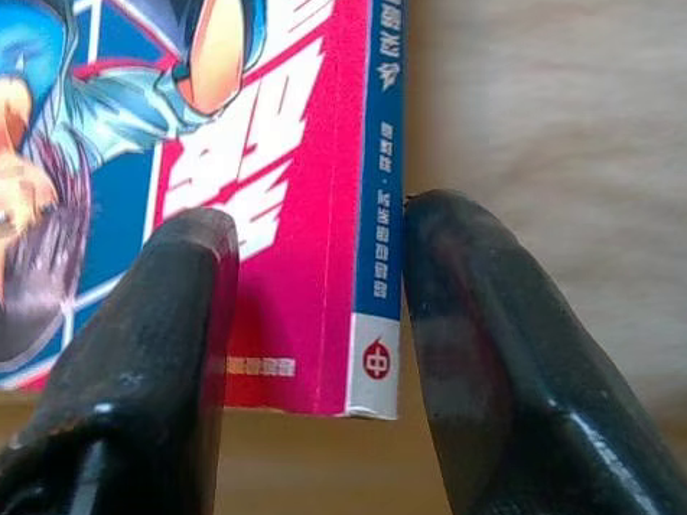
What's the distance from my viewpoint to the point at column 377, row 69?
=> 11.8cm
I need to know which of the point at column 534, row 336 and the point at column 378, row 244 is farther from the camera.
=> The point at column 378, row 244
How far off is the point at column 172, row 205 from whoever took this picture?
=> 12.8cm
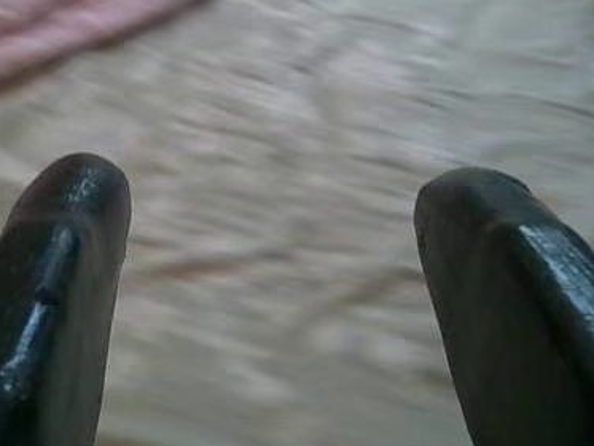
What's the distance from my viewpoint to the point at column 357, row 442?
=> 38.2cm
I need to know which of the point at column 134, row 18 and the point at column 413, row 34 is farther from the camera.
=> The point at column 413, row 34
How far off is the point at column 277, row 292 from whoever took this picture?
=> 43.4cm
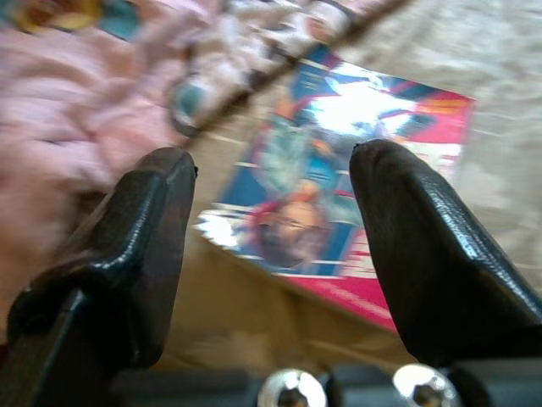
What's the distance from my viewpoint to the point at column 468, row 103?
=> 28.0cm
I need to know which of the point at column 23, row 184 and the point at column 124, row 138 is farther from the camera.
=> The point at column 124, row 138
How far off is the point at column 227, row 245 from whoever took this picture?
=> 21.2cm
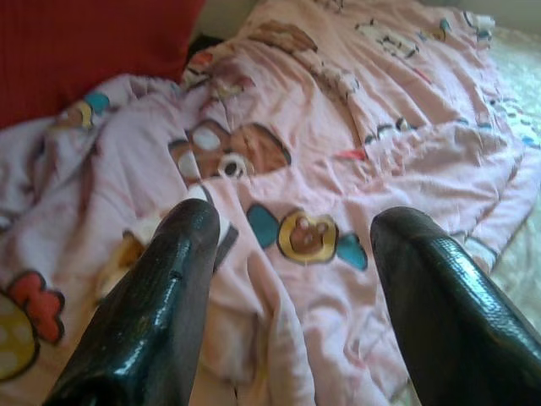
What's the distance from my viewpoint to the point at column 241, row 367?
=> 26.0cm
I need to know which of the point at column 252, row 178 and the point at column 400, row 339 is farther from the camera.
=> The point at column 252, row 178
How far off is the point at column 396, row 302 from whoever took this picture?
=> 8.8cm
